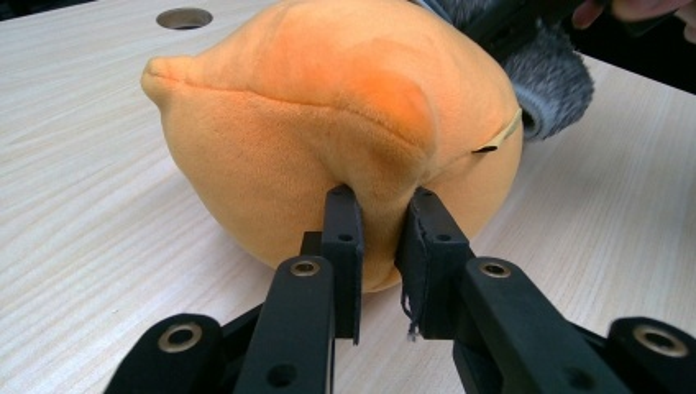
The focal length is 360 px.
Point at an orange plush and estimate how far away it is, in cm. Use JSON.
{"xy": [347, 94], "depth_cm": 8.3}
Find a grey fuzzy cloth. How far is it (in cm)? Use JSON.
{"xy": [544, 69], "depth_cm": 16.1}
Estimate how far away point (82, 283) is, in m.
0.155
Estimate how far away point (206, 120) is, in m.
0.101
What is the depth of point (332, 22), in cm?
9.2
